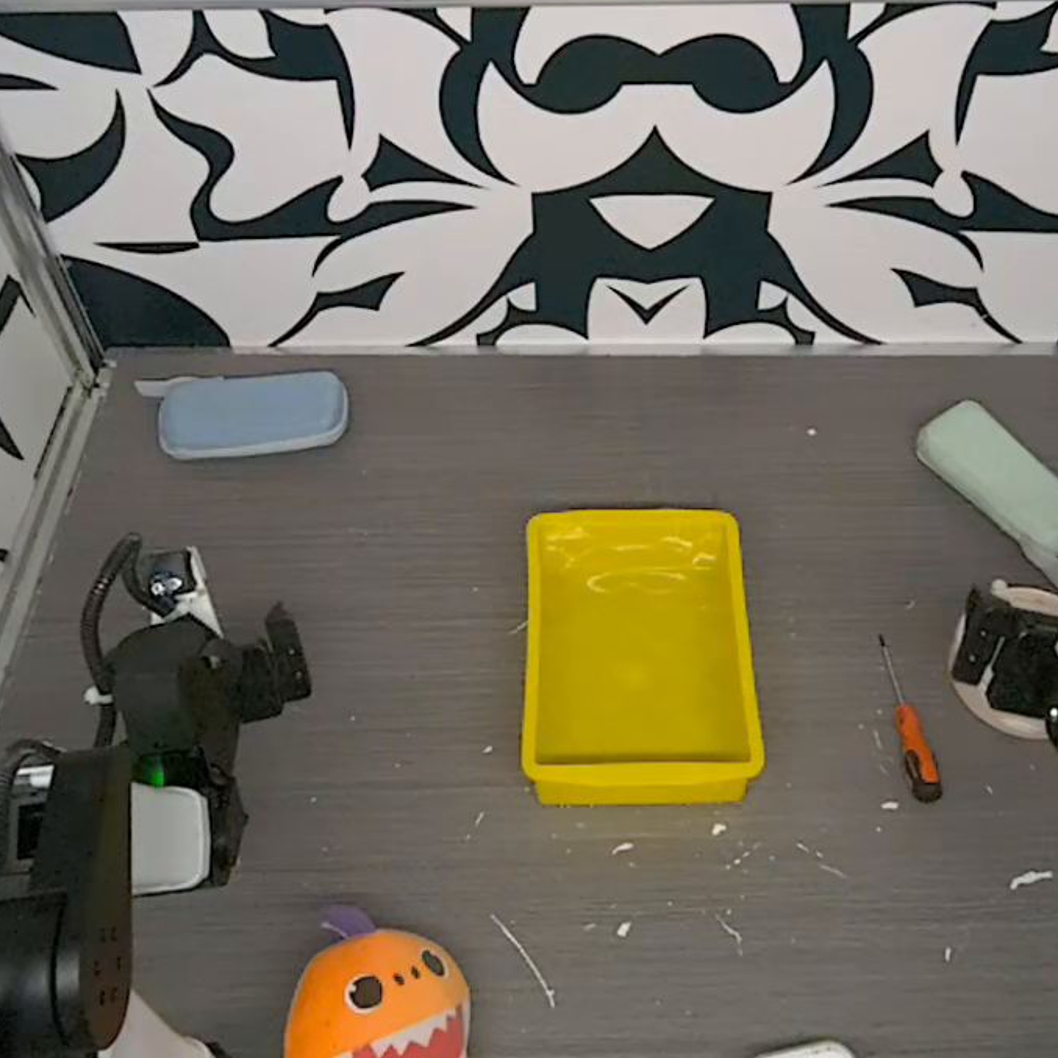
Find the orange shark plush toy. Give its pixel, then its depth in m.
(377, 1030), 0.735 m
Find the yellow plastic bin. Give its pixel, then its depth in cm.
(639, 682), 100.4 cm
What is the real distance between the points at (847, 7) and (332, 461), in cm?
62.2
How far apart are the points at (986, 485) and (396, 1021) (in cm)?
68.5
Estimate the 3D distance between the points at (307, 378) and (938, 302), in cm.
65.6
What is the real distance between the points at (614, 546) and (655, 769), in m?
0.25
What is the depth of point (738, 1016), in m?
0.83
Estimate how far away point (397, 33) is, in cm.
100.5
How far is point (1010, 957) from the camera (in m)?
0.85
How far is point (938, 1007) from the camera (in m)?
0.83
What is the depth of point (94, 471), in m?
1.19
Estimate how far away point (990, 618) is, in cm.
77.9
